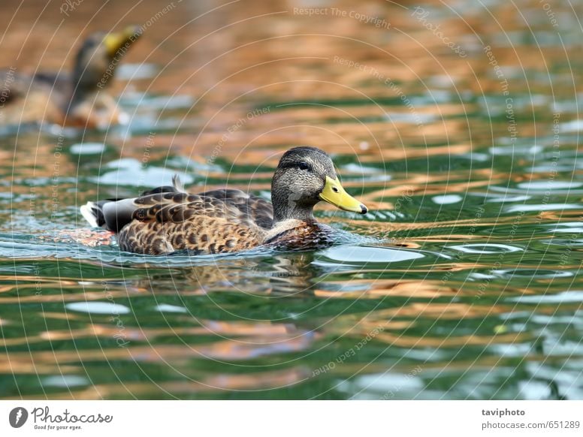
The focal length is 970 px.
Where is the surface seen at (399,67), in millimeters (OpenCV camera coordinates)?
(2367, -3324, 21352)

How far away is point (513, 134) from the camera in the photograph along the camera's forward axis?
15708mm

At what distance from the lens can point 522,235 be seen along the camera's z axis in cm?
1092

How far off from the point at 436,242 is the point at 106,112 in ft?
31.5

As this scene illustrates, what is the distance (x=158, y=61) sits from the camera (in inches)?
912

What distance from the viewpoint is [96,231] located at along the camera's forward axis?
12289 mm

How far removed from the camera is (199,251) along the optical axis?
10.8 m

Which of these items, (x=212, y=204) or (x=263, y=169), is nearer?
(x=212, y=204)

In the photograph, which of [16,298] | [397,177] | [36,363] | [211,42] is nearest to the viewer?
[36,363]

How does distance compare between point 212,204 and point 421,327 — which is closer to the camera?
point 421,327

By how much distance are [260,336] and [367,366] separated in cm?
109

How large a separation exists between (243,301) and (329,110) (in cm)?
983

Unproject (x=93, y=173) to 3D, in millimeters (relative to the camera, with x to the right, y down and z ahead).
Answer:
(-3080, -695, 15142)

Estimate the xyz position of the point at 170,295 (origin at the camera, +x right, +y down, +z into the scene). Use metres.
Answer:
(-1.16, 0.74, 9.30)

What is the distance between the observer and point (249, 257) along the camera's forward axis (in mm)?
10611

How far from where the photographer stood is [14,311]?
9125 mm

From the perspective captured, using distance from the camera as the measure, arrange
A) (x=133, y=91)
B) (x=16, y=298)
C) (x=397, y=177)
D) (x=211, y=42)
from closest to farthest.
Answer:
(x=16, y=298) < (x=397, y=177) < (x=133, y=91) < (x=211, y=42)

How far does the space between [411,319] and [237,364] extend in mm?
1711

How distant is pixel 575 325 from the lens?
26.7ft

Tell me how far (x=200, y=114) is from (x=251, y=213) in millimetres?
7632

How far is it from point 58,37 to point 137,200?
15.9 metres

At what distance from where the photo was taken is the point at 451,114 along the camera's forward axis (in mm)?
17335

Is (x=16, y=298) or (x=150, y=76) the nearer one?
(x=16, y=298)
